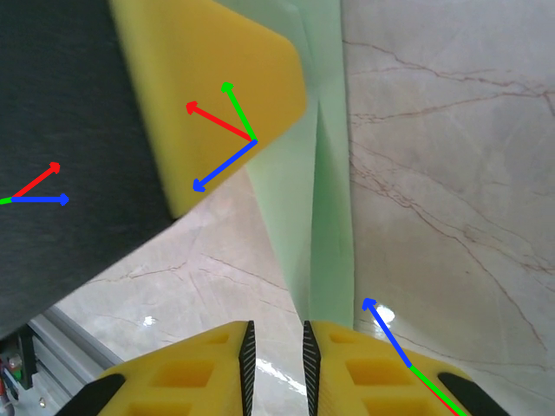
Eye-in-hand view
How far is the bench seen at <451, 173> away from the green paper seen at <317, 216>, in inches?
1.6 inches
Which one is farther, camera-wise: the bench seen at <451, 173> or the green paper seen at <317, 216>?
The green paper
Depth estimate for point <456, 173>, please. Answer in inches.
3.3 inches
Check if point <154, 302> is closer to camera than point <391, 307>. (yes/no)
No
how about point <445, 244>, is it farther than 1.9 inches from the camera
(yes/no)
Yes
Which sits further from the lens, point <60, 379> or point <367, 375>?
Point <60, 379>
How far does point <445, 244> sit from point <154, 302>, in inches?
5.9 inches
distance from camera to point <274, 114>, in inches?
2.5 inches
